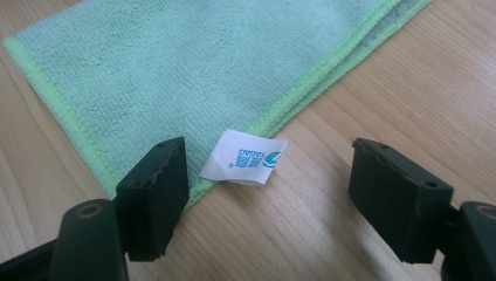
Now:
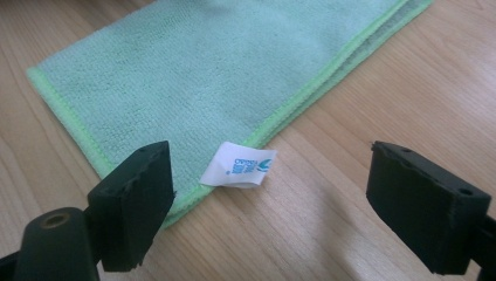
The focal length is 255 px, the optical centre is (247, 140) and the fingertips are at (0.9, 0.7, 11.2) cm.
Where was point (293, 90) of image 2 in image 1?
[306, 68]
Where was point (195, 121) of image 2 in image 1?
[196, 101]
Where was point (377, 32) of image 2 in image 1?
[406, 1]
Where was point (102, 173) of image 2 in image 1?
[90, 163]
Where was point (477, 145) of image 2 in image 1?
out of view
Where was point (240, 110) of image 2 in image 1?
[246, 91]
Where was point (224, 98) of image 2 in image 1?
[228, 77]
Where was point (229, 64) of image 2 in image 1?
[235, 38]
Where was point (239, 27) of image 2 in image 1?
out of view
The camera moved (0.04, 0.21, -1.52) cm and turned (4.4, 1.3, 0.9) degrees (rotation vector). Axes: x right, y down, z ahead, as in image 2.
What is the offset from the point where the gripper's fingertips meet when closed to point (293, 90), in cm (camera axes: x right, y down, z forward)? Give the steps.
Match in image 1: (306, 68)
Lens distortion: small
With the camera's turn undone = (306, 68) rotated by (-4.4, -1.3, -0.9) degrees = (298, 88)
Disparity in x = 298 - 293 = 5 px, too small to triangulate
Depth ~ 13.7 cm
Right of the camera = (x - centre x) * depth / focal length = (293 - 247) * 13.7 / 255 = 2.5 cm
Down from the camera = (y - centre y) * depth / focal length = (90 - 140) * 13.7 / 255 = -2.7 cm
Offset = (right, down, depth) - fingertips = (2.5, -2.7, 13.7) - (0.9, 0.7, 11.2) = (1.6, -3.4, 2.5) cm
Would the fingertips close on that exact spot? no
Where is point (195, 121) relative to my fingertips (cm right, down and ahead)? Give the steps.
Match in image 1: (196, 101)
Lens distortion: small
With the camera's turn undone = (196, 101) rotated by (-4.4, -1.3, -0.9) degrees = (190, 122)
Disparity in x = 190 - 195 = -5 px, too small to triangulate
Depth ~ 12.9 cm
Right of the camera = (x - centre x) * depth / focal length = (195 - 247) * 12.9 / 255 = -2.6 cm
Down from the camera = (y - centre y) * depth / focal length = (121 - 140) * 12.9 / 255 = -1.0 cm
Offset = (right, down, depth) - fingertips = (-2.6, -1.0, 12.9) - (0.9, 0.7, 11.2) = (-3.5, -1.7, 1.7) cm
Would the fingertips close on that exact spot? no
